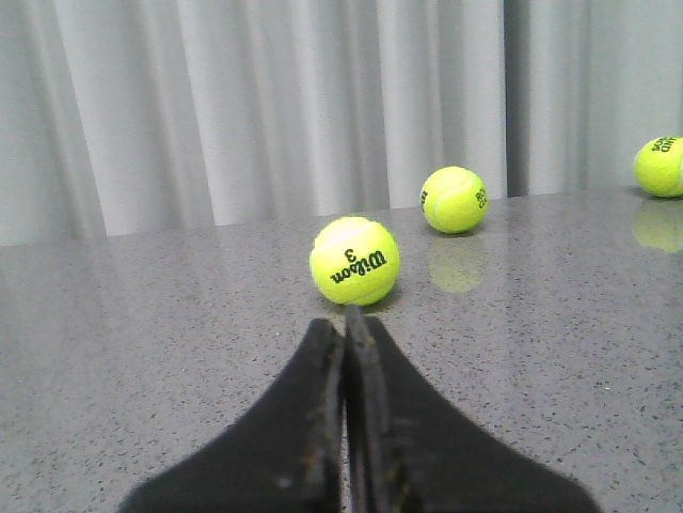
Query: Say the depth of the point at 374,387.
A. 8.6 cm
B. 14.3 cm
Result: A.
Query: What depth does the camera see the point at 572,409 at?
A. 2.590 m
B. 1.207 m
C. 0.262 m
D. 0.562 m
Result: C.
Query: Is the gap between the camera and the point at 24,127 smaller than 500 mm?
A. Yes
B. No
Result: B.
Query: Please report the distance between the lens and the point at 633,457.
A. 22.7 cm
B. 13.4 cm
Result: A.
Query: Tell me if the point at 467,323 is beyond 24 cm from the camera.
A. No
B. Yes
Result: B.
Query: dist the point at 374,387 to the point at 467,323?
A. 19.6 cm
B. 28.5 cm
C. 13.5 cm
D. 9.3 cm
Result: B.
